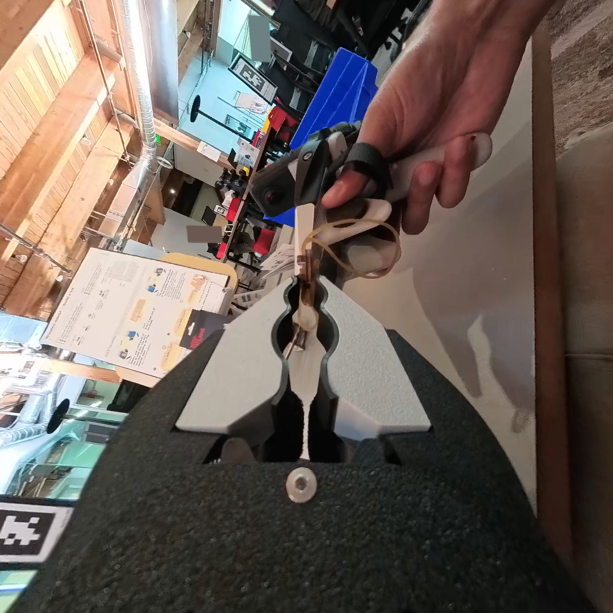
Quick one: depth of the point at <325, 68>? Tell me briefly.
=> Depth: 3076 millimetres.
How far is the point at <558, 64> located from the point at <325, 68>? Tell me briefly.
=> Around 3037 millimetres.
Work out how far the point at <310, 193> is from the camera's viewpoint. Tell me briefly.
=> Around 168 millimetres.
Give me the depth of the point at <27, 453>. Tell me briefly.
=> 3941 millimetres.
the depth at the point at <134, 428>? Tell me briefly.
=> About 63 millimetres.
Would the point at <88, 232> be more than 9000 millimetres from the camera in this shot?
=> no
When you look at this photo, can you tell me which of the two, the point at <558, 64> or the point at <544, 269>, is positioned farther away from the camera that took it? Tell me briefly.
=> The point at <558, 64> is further away.
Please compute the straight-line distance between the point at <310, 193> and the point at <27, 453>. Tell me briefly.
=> It's about 6156 millimetres.
